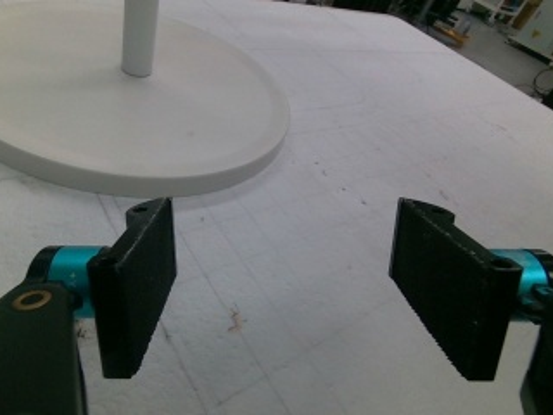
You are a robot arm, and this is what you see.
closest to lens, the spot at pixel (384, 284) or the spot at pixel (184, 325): the spot at pixel (184, 325)
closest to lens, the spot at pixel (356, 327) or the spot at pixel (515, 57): the spot at pixel (356, 327)
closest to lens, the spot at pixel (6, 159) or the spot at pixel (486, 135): the spot at pixel (6, 159)
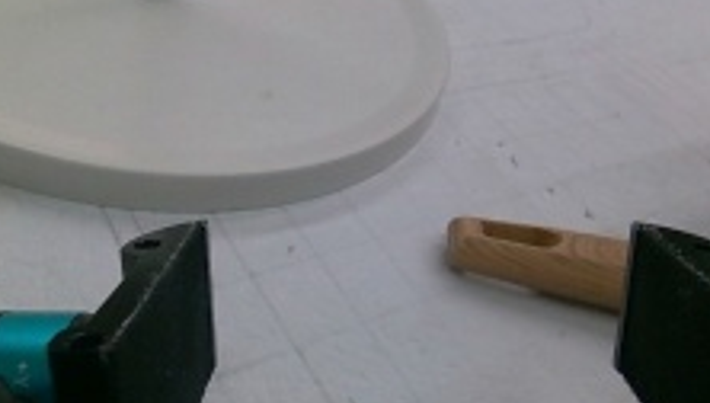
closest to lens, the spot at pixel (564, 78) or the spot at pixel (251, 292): the spot at pixel (251, 292)
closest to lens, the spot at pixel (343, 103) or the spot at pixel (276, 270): the spot at pixel (276, 270)
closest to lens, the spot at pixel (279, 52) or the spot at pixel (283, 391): the spot at pixel (283, 391)
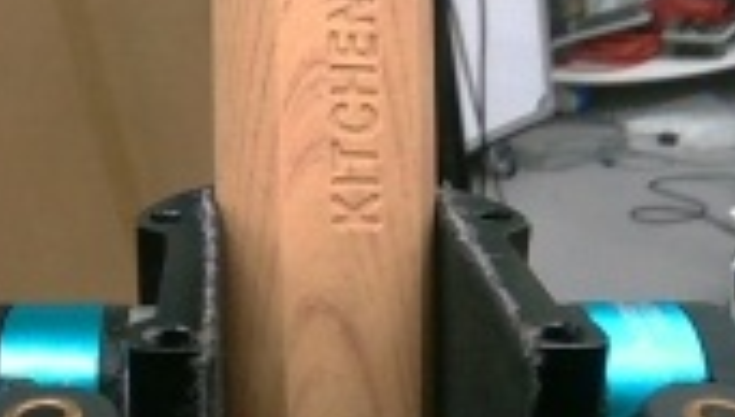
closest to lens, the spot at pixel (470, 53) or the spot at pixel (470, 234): the spot at pixel (470, 234)
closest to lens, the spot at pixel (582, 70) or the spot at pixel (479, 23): the spot at pixel (479, 23)
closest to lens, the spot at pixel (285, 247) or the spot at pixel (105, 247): the spot at pixel (285, 247)
